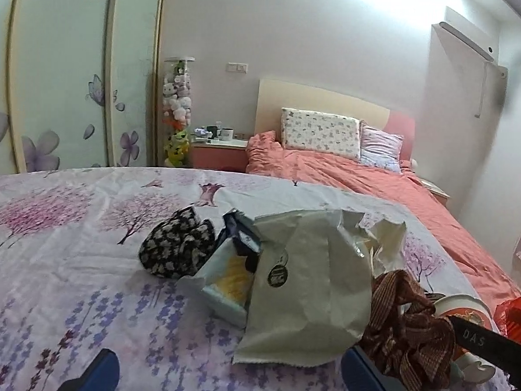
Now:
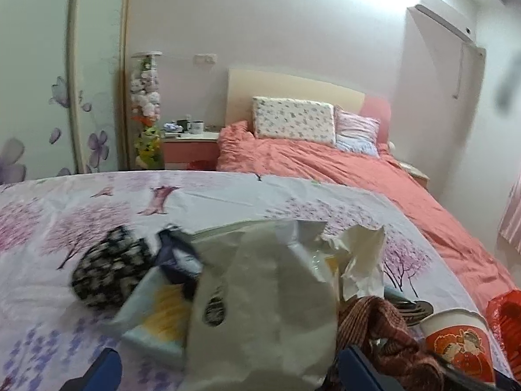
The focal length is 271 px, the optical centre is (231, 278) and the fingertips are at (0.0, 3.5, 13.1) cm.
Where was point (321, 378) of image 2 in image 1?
[360, 334]
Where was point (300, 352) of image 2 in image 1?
[345, 309]
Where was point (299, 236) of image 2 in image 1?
[344, 222]
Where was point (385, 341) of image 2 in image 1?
[408, 305]
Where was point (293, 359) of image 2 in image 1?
[340, 314]
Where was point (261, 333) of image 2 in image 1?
[316, 292]
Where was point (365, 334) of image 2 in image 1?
[394, 298]
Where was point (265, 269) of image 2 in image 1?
[319, 243]
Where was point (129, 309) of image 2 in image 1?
[208, 268]
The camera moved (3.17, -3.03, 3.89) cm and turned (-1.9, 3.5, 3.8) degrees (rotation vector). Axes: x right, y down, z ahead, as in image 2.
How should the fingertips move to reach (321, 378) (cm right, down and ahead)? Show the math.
Match in image 1: (360, 334)
Lens distortion: noticeable, but triangulation still works here
Corrected for the turn = (360, 334) rotated by (1.9, -3.5, -3.8) degrees = (343, 315)
Disparity in y = 315 - 378 = -63 px
Pixels from centre = 315 - 278 = 37 px
Depth = (focal length × move down - pixels from centre × move ahead) / disparity = (271 × (-3.03) - 37 × 3.89) / (-63) = (-821.13 - 143.93) / (-63) = -965.06 / (-63) = 15.3 cm
Right of the camera ≈ 5.6 cm
Down from the camera ≈ 6.2 cm
Offset = (right, down, depth) - fingertips = (5.6, 6.2, 15.3) - (0.0, 3.5, 13.1) = (5.6, 2.7, 2.2) cm
Would the fingertips close on that exact spot? no
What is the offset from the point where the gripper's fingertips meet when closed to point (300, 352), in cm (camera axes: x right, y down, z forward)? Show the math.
Match in image 1: (345, 309)
Lens distortion: small
Corrected for the turn = (345, 309) rotated by (1.9, -3.5, -3.8) degrees = (327, 292)
Disparity in y = 292 - 352 = -60 px
Pixels from centre = 292 - 278 = 14 px
Depth = (focal length × move down - pixels from centre × move ahead) / disparity = (271 × (-3.03) - 14 × 3.89) / (-60) = (-821.13 - 54.46) / (-60) = -875.59 / (-60) = 14.6 cm
Right of the camera ≈ 3.9 cm
Down from the camera ≈ 4.2 cm
Offset = (right, down, depth) - fingertips = (3.9, 4.2, 14.6) - (0.0, 3.5, 13.1) = (3.9, 0.7, 1.5) cm
Would the fingertips close on that exact spot? maybe
